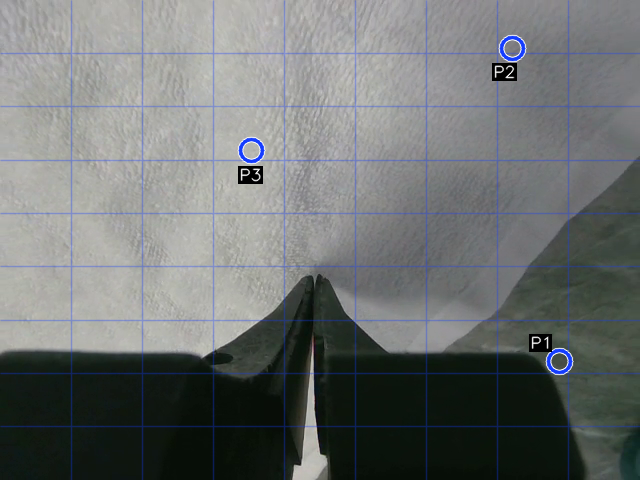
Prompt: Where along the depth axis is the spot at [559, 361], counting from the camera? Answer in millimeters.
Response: 178

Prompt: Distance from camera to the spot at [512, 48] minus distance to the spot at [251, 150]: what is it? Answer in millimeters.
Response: -24

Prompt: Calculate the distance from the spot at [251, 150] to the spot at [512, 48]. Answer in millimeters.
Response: 80

